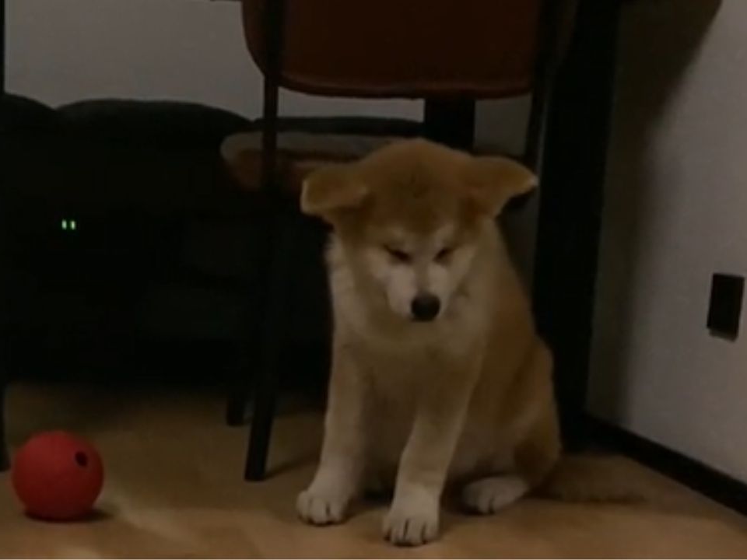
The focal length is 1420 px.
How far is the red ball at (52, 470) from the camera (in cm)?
200.2
